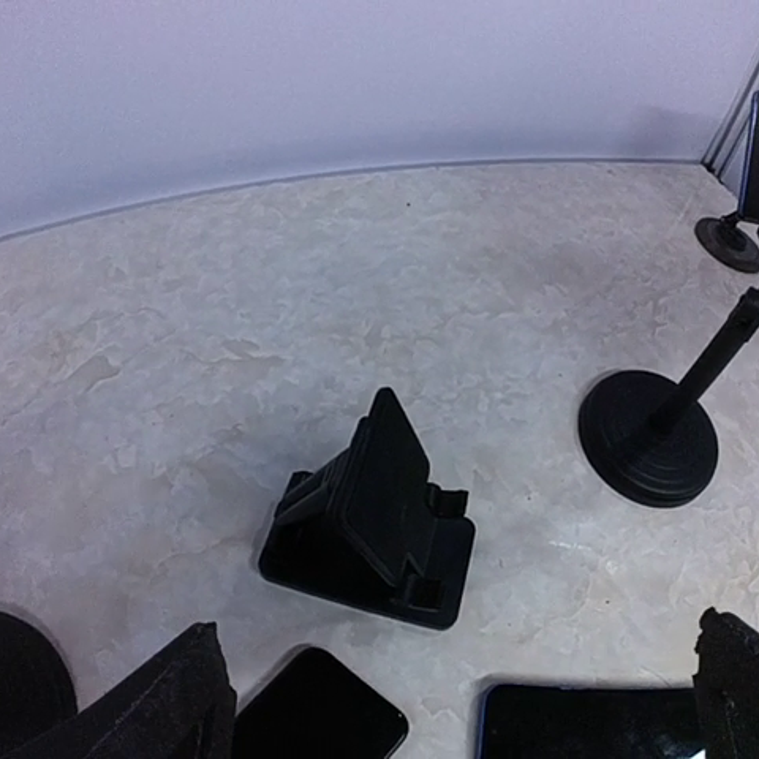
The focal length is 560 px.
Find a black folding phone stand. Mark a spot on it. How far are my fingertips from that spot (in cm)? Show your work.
Where the fingertips would meet: pixel (462, 656), depth ≈ 9.4 cm
Black folding phone stand: pixel (367, 536), depth ≈ 21.6 cm
Forward = object depth - fingertip depth = 21.6 - 9.4 = 12.2 cm
Right of the fingertips ≈ -3.7 cm
Down from the fingertips ≈ 1.2 cm
Distance = √(forward² + right² + down²) = √(12.2² + (-3.7)² + 1.2²) = 12.8 cm
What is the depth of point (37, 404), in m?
0.316
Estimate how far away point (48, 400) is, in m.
0.320
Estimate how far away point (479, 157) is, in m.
0.625
